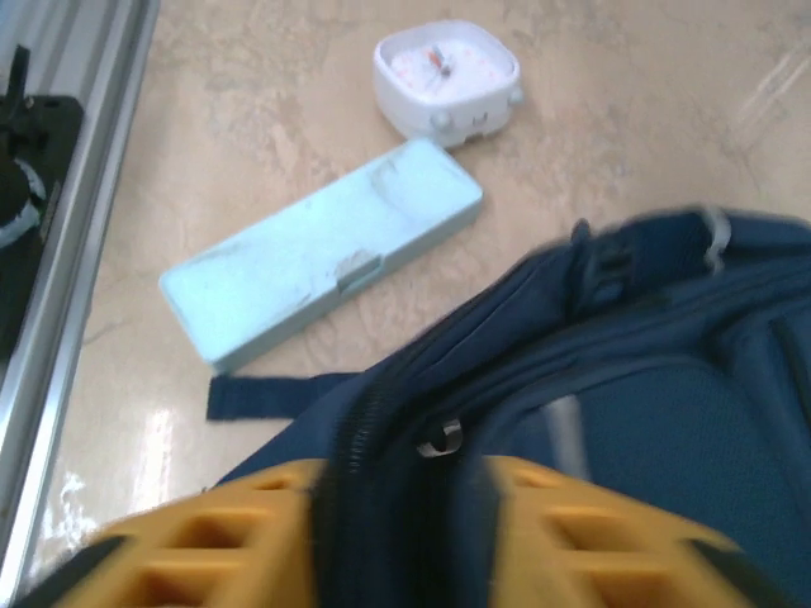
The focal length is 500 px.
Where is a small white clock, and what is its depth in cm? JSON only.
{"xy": [446, 79], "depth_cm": 33.6}
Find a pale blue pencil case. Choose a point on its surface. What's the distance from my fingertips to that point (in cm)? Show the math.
Where the fingertips would meet: pixel (406, 480), depth: about 9.4 cm
Pale blue pencil case: pixel (323, 260), depth: about 28.8 cm
Ahead = object depth - fingertip depth = 28.8 - 9.4 = 19.4 cm
Right of the fingertips: about -4.6 cm
Down from the fingertips: about -5.7 cm
Straight-line distance = sqrt(ahead^2 + right^2 + down^2) = sqrt(19.4^2 + (-4.6)^2 + (-5.7)^2) = 20.7 cm
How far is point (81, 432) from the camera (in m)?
0.26
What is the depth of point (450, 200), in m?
0.31
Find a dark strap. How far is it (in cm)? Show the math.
Pixel: (260, 395)
Edges: (282, 376), (283, 418)
Size in the image = sqrt((283 - 282)^2 + (418 - 376)^2) = 42 px
Actual size: about 2.3 cm
Distance from the camera = focal length * actual size / size in the image = 500 * 2.3 / 42 = 27.4 cm
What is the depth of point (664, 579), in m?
0.06
